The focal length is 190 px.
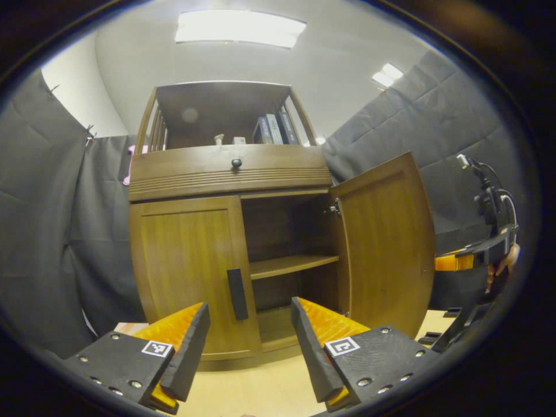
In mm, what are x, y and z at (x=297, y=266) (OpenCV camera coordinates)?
(57, 178, 486)

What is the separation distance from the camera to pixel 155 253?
1.084ft

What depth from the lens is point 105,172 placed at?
0.772 m

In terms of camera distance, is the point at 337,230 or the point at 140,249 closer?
the point at 140,249

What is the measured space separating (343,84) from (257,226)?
2.055 meters

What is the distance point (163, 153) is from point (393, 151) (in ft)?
3.322

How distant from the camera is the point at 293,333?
0.495m

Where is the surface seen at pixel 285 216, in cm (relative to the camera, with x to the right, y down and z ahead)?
(3.5, 3.9, 82.4)

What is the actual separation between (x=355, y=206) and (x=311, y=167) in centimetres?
18.5

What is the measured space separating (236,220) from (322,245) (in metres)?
0.345

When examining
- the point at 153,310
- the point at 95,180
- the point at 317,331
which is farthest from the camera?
the point at 95,180

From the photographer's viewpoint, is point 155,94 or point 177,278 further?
point 155,94

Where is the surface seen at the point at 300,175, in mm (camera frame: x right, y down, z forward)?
(66, -105, 522)

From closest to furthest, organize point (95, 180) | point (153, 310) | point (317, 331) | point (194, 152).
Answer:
point (317, 331) → point (153, 310) → point (194, 152) → point (95, 180)

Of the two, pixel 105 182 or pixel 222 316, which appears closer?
pixel 222 316

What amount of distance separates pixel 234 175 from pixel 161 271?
0.320m

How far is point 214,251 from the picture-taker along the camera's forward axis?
0.390 m

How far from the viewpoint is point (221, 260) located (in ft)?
1.288

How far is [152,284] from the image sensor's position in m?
0.312

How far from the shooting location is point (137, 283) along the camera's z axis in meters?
0.296

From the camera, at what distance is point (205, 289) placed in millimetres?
363

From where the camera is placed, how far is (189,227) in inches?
14.82

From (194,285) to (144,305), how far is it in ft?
0.474
